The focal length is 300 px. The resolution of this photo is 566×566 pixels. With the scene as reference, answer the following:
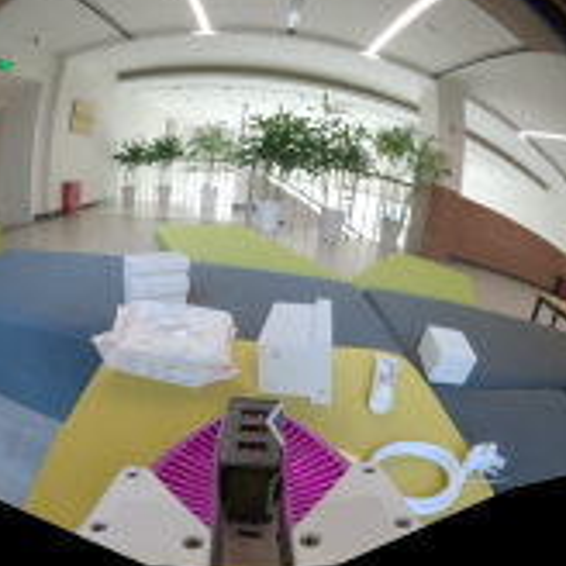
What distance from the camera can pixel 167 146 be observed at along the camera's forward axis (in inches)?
202.68

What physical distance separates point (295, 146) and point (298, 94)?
3004mm

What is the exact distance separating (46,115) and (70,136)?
735 mm

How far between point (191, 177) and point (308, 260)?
5.295m

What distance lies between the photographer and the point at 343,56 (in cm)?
383.0

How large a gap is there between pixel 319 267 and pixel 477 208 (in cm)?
471.2

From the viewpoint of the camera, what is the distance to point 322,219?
392.3 cm

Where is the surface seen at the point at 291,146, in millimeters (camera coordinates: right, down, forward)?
(147, -1677, 3458)

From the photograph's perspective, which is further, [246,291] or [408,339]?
[246,291]

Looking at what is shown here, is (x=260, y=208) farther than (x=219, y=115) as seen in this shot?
No

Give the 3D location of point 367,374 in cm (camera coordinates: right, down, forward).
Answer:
(11.2, 11.5, 36.7)

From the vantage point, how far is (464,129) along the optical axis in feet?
12.327

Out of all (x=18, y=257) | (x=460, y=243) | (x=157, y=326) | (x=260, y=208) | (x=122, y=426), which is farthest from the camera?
(x=460, y=243)

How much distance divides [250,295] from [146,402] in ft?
1.415

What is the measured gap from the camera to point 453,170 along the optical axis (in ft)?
13.012

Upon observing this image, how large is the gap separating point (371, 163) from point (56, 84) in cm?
490.5

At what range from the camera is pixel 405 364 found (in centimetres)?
41.2

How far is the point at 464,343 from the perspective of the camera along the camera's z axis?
18.77 inches

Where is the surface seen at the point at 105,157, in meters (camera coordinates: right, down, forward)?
(-3.414, -2.601, 4.861)

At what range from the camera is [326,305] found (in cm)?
36.8

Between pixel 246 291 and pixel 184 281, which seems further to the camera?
pixel 246 291

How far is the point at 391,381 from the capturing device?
1.075 feet

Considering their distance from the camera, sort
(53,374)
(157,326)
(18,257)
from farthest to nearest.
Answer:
(18,257)
(53,374)
(157,326)
